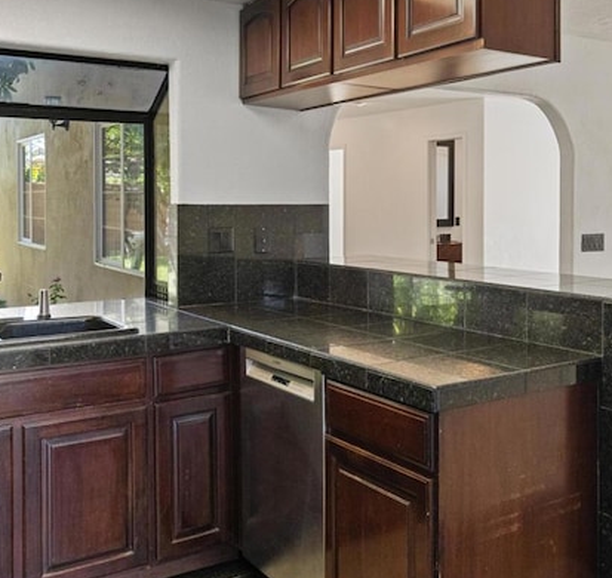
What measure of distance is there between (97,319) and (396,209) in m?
4.61

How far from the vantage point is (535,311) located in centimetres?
236

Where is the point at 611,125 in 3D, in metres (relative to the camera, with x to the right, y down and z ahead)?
(1.88, -1.01, 4.75)

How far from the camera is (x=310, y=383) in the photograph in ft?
7.81

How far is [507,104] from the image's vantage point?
6.21 metres

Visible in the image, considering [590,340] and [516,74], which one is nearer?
[590,340]

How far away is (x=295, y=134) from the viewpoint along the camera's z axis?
356 cm

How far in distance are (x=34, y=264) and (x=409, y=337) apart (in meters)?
2.42

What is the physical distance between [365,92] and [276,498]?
1523 mm

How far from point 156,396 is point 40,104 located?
53.3 inches

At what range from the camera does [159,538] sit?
8.95 ft

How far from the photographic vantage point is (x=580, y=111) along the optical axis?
457cm

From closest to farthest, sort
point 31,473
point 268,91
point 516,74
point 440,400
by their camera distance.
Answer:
point 440,400, point 31,473, point 268,91, point 516,74

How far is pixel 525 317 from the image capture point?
240 cm

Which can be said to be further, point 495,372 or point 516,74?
point 516,74

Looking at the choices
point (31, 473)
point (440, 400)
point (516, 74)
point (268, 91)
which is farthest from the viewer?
point (516, 74)

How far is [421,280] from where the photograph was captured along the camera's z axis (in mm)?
2796

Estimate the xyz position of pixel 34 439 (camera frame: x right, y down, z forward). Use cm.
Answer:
(-84, 47, 247)

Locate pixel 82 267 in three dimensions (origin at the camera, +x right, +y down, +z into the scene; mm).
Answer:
(-1226, -120, 4325)

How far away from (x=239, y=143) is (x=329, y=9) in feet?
2.64

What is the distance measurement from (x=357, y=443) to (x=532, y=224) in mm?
4711

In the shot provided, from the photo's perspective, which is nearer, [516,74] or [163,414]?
[163,414]

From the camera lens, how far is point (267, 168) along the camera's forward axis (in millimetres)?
3482
